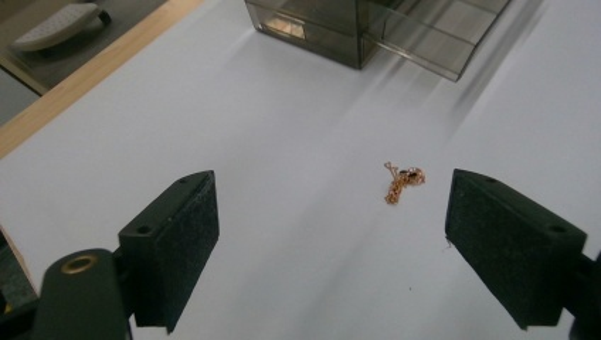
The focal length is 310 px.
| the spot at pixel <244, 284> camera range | 201 mm. |
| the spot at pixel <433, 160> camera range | 217 mm. |
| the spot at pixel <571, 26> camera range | 251 mm. |
